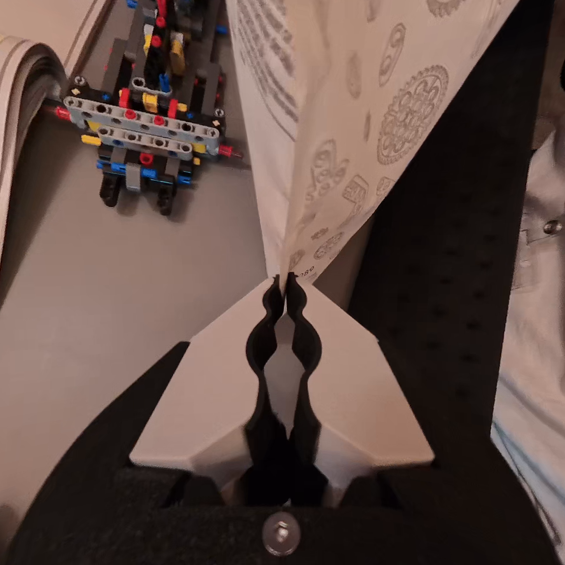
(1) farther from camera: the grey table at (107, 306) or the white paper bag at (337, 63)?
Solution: grey table
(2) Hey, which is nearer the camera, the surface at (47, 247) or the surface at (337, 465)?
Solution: surface at (337, 465)
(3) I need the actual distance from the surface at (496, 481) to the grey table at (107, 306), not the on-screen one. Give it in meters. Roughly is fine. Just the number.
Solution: 0.19
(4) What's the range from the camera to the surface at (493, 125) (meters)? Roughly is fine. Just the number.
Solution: 0.25
